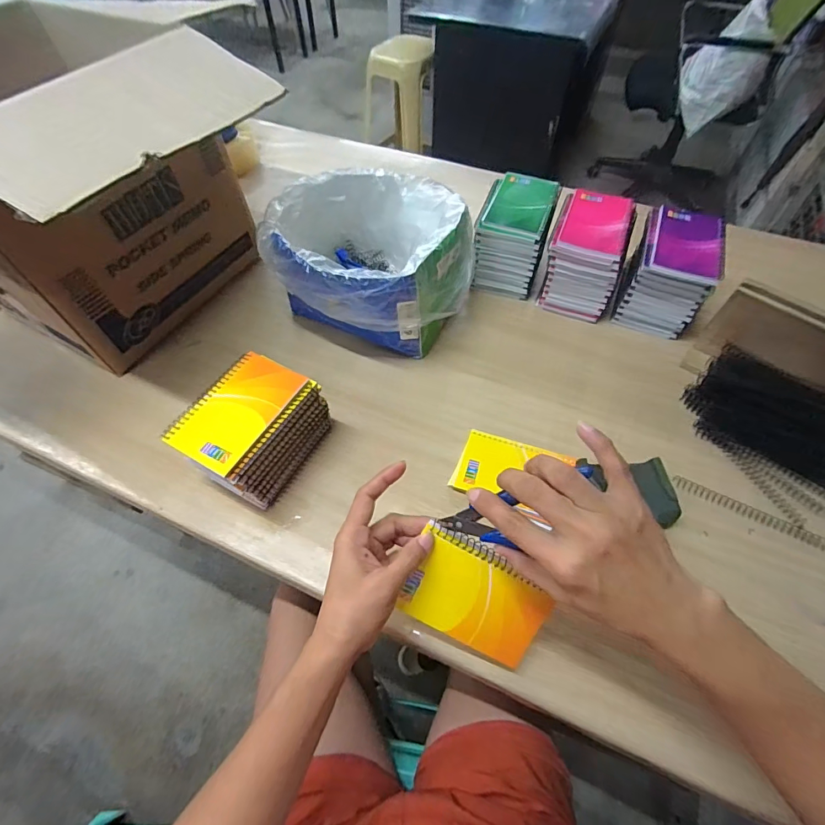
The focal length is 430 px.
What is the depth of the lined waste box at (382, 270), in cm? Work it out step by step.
Edges: (259, 253), (474, 253)
Physical size ≈ 29.7 cm
Size in pixels = 474 - 259 = 215 px
Distance = focal length * physical size / size in pixels = 430 * 29.7 / 215 = 59.4 cm
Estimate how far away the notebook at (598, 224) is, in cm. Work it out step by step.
Edges: (561, 217), (629, 229)
Physical size ≈ 9.2 cm
Size in pixels = sqrt((629 - 561)^2 + (229 - 217)^2) = 69 px
Distance = focal length * physical size / size in pixels = 430 * 9.2 / 69 = 57.3 cm
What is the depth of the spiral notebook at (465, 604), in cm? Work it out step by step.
Edges: (420, 566), (539, 629)
Physical size ≈ 11.5 cm
Size in pixels = sqrt((539 - 420)^2 + (629 - 566)^2) = 135 px
Distance = focal length * physical size / size in pixels = 430 * 11.5 / 135 = 36.6 cm
